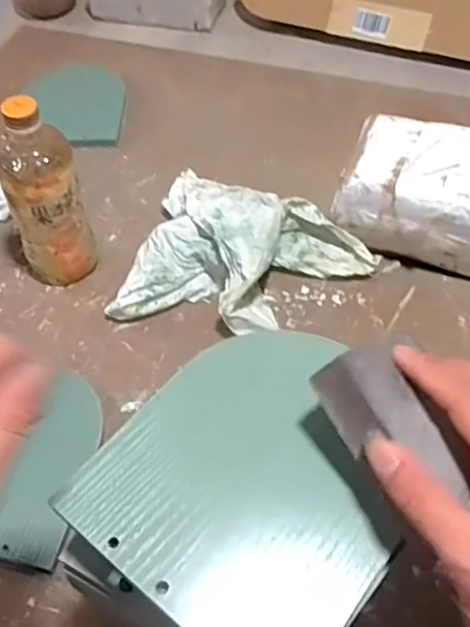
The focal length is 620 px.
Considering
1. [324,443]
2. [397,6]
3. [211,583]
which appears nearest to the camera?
[211,583]

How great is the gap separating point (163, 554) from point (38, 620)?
23.2cm

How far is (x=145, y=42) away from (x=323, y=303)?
0.583 m

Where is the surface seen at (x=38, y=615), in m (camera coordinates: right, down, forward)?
(-0.148, 0.227, 0.457)

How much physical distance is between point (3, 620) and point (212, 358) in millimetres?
282

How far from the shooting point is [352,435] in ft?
0.943

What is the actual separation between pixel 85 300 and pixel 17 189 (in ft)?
0.485

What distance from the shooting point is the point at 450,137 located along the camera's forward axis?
62.7 cm

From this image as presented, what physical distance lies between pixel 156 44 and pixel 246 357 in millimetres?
772

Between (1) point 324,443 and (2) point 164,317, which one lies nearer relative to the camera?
(1) point 324,443

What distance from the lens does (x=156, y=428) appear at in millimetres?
329

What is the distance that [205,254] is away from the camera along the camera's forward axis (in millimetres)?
625

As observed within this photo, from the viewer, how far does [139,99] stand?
0.854 m

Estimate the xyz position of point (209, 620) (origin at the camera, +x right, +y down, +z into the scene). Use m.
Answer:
(-0.011, 0.137, 0.274)

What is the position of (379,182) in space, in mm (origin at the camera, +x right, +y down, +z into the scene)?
(138, -126, 598)

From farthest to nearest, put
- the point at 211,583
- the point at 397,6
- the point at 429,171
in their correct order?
1. the point at 397,6
2. the point at 429,171
3. the point at 211,583

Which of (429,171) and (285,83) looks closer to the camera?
(429,171)

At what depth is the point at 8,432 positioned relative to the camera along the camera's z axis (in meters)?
0.232

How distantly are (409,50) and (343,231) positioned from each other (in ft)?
1.341

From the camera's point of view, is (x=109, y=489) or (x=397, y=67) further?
(x=397, y=67)

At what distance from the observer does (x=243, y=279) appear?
1.884ft

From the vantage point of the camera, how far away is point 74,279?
642 mm

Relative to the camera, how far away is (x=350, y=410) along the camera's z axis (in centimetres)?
28.5
